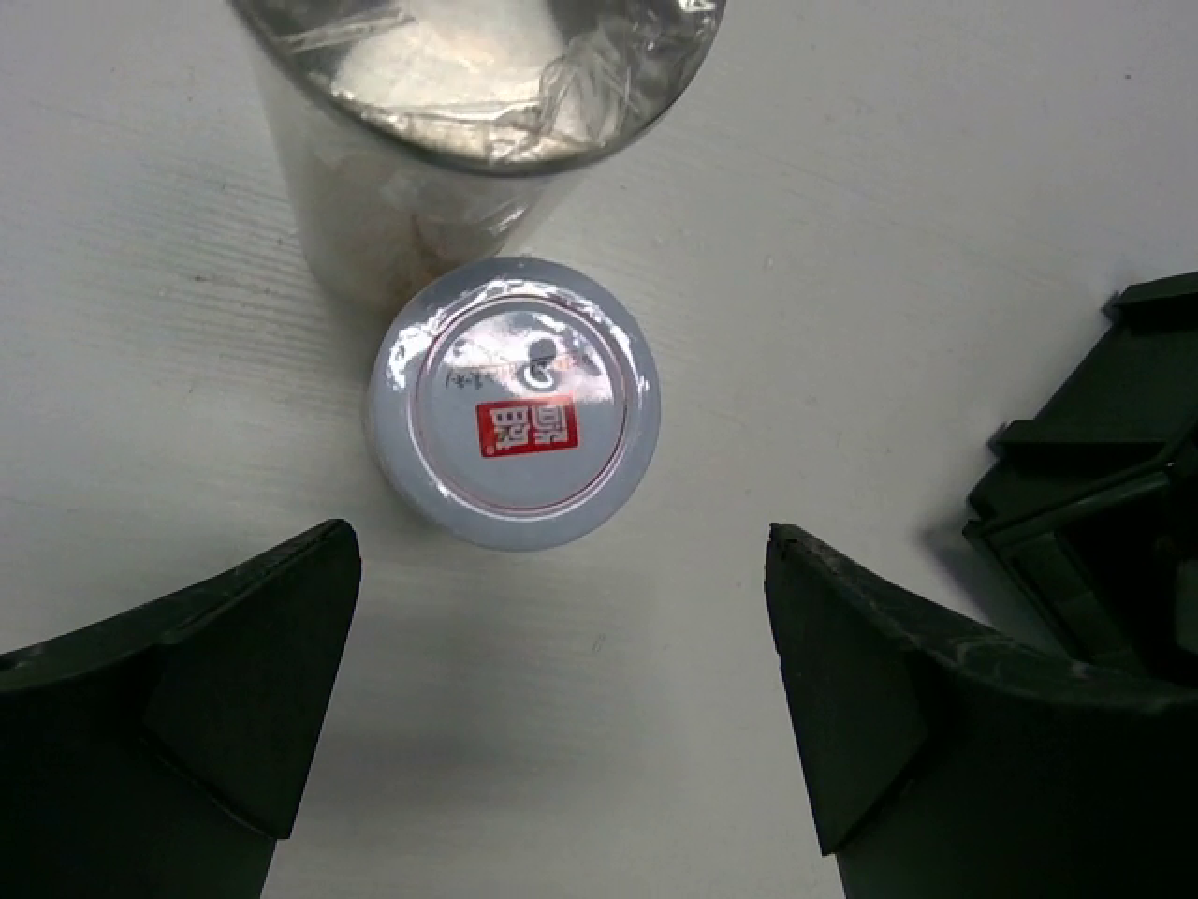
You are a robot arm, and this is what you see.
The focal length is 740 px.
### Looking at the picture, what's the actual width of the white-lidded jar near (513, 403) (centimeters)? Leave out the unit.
6.1

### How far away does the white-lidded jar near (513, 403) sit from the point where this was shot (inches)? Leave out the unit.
5.9

